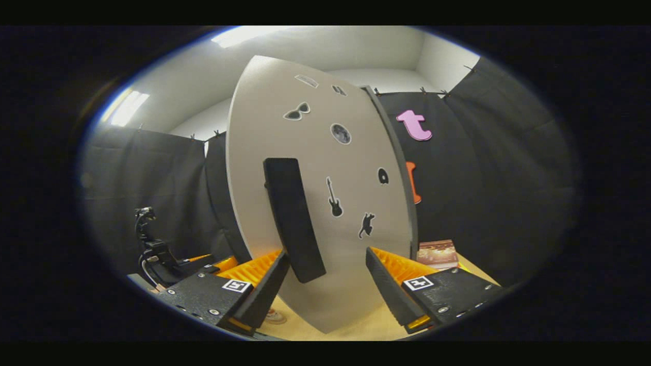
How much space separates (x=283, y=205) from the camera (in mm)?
124

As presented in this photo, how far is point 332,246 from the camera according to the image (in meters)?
0.16

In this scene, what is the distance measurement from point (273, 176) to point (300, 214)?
4.2 cm

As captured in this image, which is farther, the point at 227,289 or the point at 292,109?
the point at 292,109

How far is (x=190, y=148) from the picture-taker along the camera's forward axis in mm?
727

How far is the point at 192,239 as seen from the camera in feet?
2.06

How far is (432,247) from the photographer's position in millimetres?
477

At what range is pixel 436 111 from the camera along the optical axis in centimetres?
78.9

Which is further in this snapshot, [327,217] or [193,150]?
[193,150]

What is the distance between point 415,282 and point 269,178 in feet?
0.42

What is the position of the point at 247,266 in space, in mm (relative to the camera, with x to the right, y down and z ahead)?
(-55, 66, 93)

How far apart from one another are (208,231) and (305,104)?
33.39 inches

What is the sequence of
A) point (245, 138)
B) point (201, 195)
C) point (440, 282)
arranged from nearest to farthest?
1. point (440, 282)
2. point (245, 138)
3. point (201, 195)

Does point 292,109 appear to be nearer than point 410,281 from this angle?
No

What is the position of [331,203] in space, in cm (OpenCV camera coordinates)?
(0.7, 2.4, 17.0)

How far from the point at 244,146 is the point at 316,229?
10.9 cm

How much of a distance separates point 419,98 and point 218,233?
151.3 cm

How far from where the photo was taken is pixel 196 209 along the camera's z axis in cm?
66.5

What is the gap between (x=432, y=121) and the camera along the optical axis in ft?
2.59

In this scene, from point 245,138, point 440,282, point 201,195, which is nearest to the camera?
point 440,282

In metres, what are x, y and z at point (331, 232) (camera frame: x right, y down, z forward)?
(0.007, 0.058, 0.164)

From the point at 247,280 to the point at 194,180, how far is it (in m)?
0.92

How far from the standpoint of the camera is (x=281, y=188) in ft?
0.41
